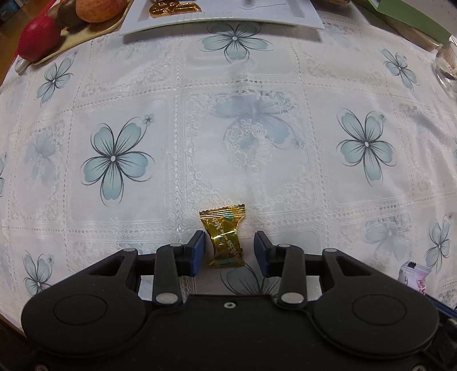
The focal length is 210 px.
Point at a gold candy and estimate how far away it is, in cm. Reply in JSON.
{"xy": [226, 238], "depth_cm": 14.7}
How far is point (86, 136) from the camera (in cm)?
17.8
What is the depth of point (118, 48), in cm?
19.4
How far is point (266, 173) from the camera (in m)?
0.176
